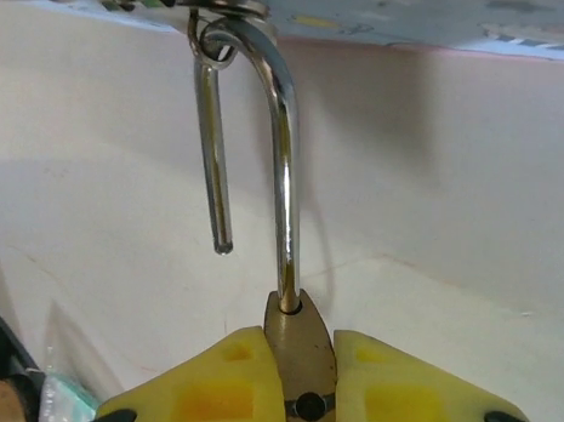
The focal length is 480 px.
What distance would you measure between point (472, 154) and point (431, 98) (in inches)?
0.58

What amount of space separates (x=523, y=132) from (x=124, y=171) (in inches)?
5.54

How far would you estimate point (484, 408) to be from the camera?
6.4cm

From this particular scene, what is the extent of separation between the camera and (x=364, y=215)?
11.2cm

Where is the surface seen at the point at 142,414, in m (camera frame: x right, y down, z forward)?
(-0.018, 0.027, 0.065)

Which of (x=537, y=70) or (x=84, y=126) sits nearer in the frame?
(x=537, y=70)

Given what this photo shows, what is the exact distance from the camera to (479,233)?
95mm

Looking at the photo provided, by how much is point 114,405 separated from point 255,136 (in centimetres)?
8.3

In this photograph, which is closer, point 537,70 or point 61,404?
point 537,70

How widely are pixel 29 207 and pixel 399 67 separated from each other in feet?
0.692

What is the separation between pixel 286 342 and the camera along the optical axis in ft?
0.278

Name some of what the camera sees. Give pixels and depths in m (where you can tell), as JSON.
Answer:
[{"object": "padlock", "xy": [303, 334], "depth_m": 0.084}, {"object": "pale blue cartoon tin", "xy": [501, 23]}, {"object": "hasp ring", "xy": [217, 28]}]

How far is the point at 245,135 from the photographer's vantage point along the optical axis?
0.135 metres

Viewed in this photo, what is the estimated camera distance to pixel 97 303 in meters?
0.206

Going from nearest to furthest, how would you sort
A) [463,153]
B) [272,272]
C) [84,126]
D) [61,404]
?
[463,153], [272,272], [84,126], [61,404]

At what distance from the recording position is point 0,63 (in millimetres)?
252

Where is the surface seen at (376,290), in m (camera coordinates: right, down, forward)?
(0.022, 0.019, 0.113)

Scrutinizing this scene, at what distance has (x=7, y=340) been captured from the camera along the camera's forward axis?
28.5 cm
